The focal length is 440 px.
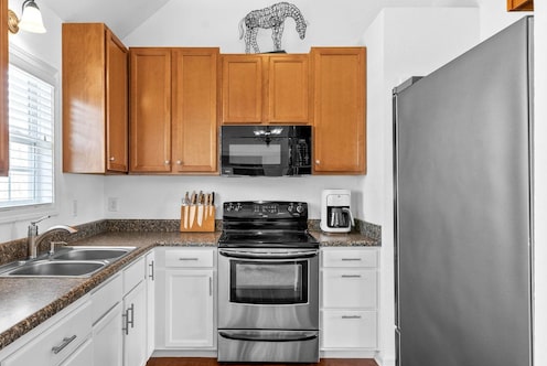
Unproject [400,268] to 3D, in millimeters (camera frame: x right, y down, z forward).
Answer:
(398, 268, 1408)

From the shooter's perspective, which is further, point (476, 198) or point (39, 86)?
point (39, 86)

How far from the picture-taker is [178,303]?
2998 millimetres

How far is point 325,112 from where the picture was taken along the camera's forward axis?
3.39 metres

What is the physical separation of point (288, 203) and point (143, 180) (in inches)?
48.6

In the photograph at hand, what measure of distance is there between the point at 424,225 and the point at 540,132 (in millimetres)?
527

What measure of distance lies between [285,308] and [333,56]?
74.3 inches

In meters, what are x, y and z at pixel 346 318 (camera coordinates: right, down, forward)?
(0.50, 0.94, 3.08)

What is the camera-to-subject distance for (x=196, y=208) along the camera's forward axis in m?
3.55

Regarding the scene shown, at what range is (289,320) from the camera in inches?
118

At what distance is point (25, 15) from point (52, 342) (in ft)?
4.88

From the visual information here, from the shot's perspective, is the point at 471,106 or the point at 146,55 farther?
the point at 146,55

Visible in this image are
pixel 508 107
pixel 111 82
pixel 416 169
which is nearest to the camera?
pixel 508 107

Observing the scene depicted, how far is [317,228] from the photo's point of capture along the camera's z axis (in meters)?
3.70

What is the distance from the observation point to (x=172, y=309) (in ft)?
9.83

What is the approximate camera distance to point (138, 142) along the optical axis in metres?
3.32

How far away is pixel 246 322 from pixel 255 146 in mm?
1285

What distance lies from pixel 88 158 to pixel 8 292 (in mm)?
1406

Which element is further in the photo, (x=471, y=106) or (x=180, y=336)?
(x=180, y=336)

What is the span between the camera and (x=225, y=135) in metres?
3.33

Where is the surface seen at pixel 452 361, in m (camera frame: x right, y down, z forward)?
(0.40, 0.40, 1.02)

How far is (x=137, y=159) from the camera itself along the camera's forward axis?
3319 mm

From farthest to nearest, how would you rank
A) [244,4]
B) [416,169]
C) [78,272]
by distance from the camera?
[244,4] → [78,272] → [416,169]
